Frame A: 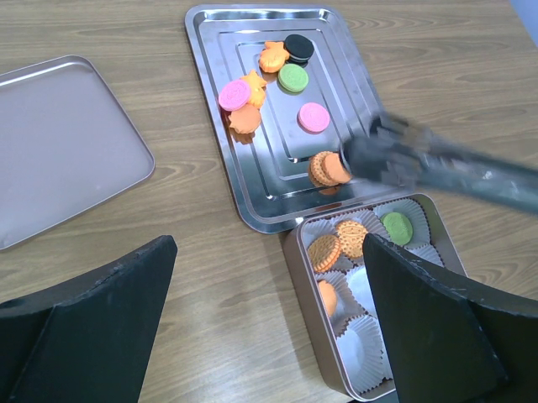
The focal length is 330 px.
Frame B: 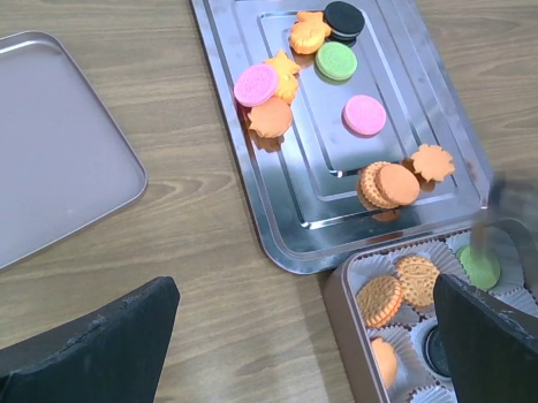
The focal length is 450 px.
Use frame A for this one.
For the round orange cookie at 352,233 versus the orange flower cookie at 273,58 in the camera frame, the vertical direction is down.
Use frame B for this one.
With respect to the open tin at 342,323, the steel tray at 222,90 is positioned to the left in the frame.
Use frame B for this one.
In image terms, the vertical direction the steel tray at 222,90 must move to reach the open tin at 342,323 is down.
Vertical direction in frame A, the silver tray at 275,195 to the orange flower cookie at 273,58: up.
